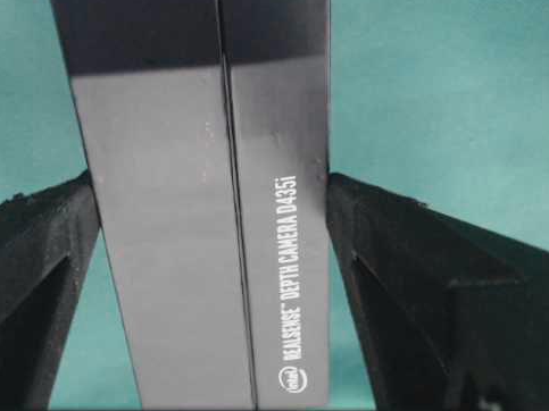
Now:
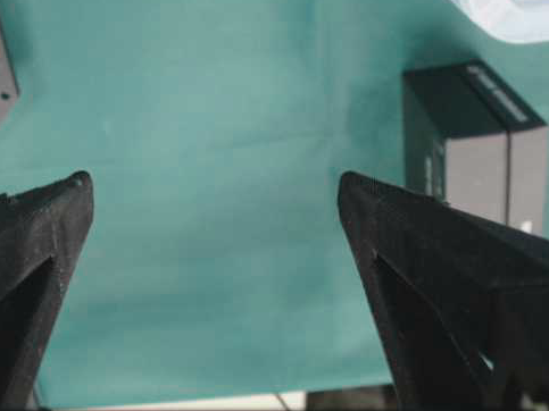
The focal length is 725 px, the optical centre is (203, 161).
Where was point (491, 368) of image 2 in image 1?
on the gripper
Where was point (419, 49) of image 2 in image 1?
out of view
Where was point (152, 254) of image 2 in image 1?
out of view
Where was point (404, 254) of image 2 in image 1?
on the gripper
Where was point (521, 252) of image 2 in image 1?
on the gripper
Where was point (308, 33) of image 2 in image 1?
out of view
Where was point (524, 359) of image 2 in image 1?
on the gripper
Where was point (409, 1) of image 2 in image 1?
out of view
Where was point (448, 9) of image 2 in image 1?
out of view
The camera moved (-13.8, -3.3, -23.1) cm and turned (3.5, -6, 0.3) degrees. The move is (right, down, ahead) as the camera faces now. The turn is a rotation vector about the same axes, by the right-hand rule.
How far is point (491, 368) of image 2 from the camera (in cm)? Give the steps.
Same point in image 1: it moves with the camera, so can't triangulate
Estimated depth ~ 9.1 cm
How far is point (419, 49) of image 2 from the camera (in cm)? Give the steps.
Same point in image 1: out of view, so can't triangulate
Estimated depth ~ 42.9 cm
